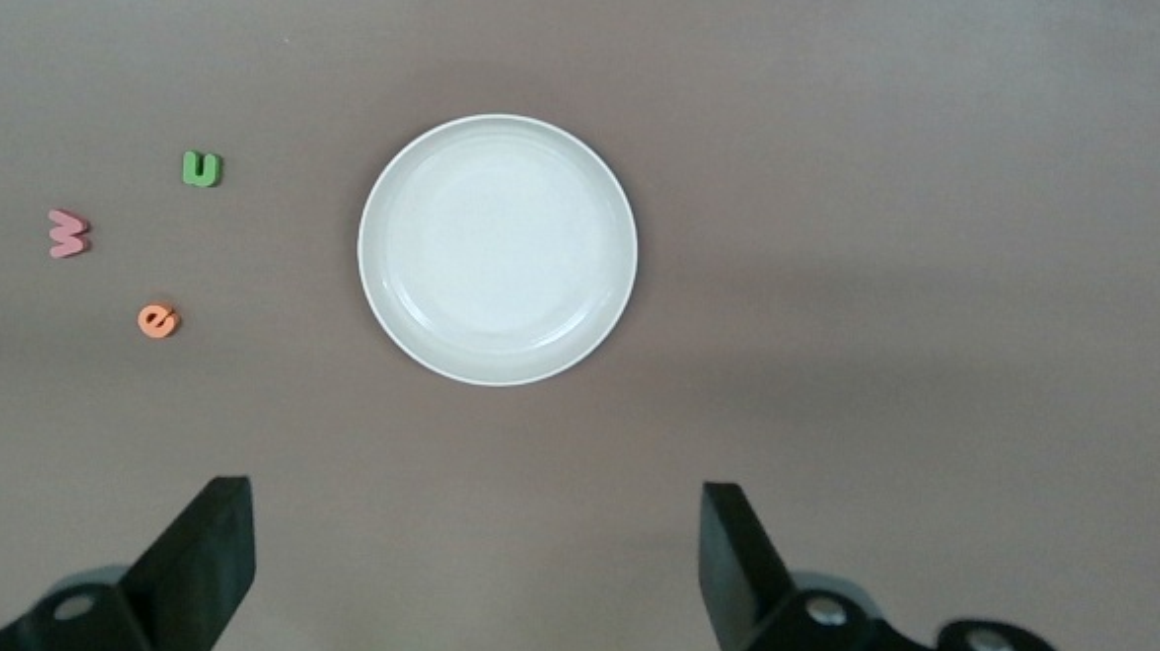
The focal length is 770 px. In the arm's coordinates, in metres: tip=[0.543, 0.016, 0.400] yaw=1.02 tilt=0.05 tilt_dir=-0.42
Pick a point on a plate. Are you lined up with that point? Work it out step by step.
Plate: pixel (496, 237)
Going straight down, the gripper lands at: (509, 213)
Gap right in the image ≈ -0.010 m
Gap up in the image ≈ -0.018 m
Image right, in the arm's axes = (cos(yaw), sin(yaw)) = (cos(1.02), sin(1.02)) = (0.523, 0.852)
Image up, in the arm's axes = (-sin(yaw), cos(yaw)) = (-0.852, 0.523)
Move = gap right × image right + gap up × image up = -0.010 × (0.523, 0.852) + (-0.018) × (-0.852, 0.523) = (0.010, -0.018) m
Goal = tip + move = (0.543, 0.016) + (0.010, -0.018) = (0.553, -0.002) m
Distance to move = √(0.010² + (-0.018)²) = 0.021 m
Lined up (within 0.02 m)? 0.021 ≥ 0.02, so no
